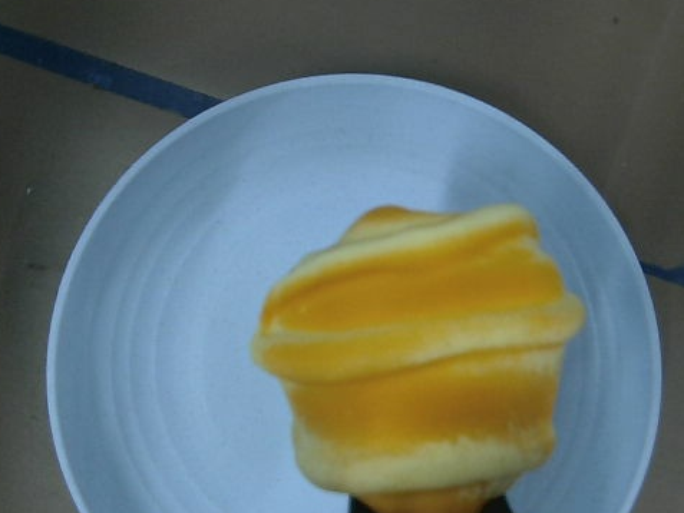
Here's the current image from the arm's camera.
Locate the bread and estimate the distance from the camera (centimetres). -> x=419, y=370, 12.0 cm
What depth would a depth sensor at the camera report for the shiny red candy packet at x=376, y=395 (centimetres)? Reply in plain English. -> I can't see the shiny red candy packet here.
